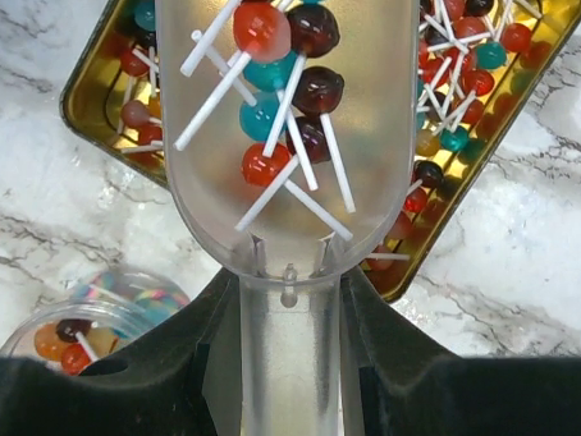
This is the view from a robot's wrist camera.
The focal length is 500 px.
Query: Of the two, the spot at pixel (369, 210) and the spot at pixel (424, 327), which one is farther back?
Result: spot at pixel (424, 327)
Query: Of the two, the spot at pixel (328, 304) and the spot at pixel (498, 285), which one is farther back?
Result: spot at pixel (498, 285)
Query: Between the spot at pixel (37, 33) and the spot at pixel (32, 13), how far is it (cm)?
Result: 1.0
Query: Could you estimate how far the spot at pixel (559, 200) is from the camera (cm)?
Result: 26.7
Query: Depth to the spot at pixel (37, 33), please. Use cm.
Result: 25.5
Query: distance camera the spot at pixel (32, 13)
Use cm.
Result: 25.3
